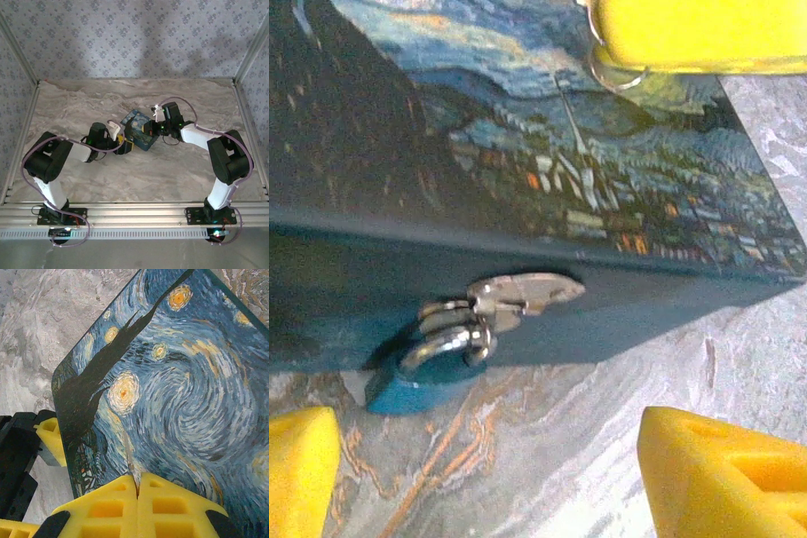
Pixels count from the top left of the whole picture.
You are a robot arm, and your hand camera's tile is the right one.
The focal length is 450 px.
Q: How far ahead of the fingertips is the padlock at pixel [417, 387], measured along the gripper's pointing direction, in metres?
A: 0.012
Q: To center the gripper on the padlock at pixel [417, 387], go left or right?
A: left
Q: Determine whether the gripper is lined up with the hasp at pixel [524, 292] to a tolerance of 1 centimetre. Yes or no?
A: no
